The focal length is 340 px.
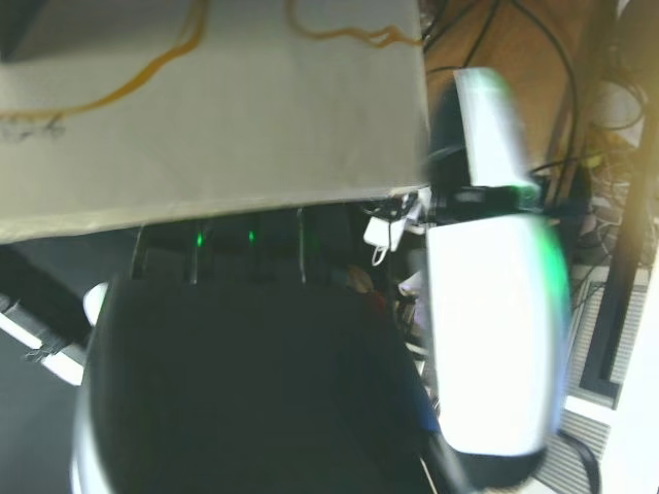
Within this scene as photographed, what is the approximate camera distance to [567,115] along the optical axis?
0.513m

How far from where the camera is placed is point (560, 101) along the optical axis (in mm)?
512

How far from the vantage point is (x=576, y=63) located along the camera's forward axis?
516 mm

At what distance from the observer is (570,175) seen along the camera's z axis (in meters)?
0.522

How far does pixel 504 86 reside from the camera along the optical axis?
54.7cm

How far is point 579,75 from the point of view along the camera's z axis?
20.32 inches

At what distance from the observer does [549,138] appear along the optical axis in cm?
50.5

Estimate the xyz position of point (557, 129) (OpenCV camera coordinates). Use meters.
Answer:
(0.328, -0.215, 0.508)

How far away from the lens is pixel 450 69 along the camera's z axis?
0.605 metres

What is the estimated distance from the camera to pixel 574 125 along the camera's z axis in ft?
1.691
